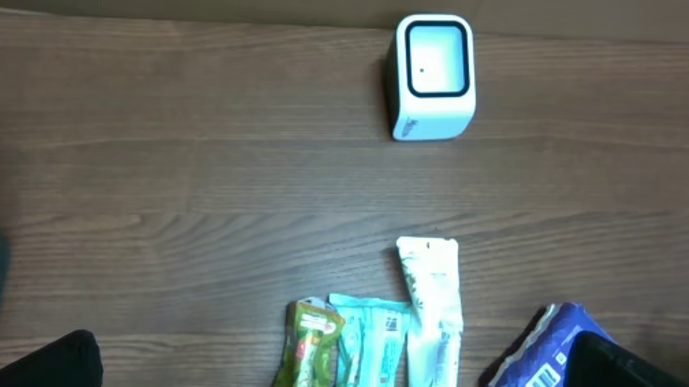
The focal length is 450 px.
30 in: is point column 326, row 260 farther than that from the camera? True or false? false
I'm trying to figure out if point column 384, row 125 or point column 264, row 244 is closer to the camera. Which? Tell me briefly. Point column 264, row 244 is the nearer one.
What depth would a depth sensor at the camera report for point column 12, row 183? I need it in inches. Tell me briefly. Its depth is about 17.9 in.
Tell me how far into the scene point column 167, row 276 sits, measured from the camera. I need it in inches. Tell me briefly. Its depth is about 17.7 in.
